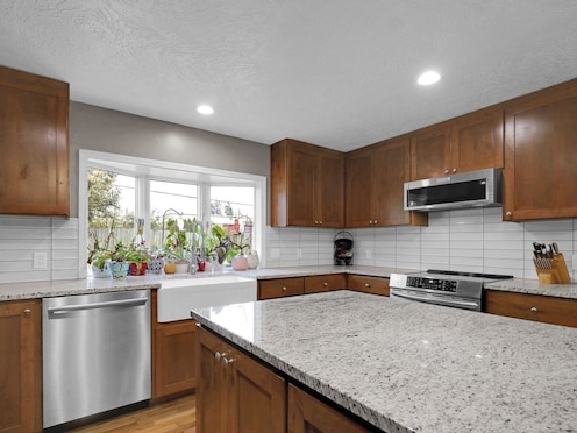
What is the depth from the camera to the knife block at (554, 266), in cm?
242.4
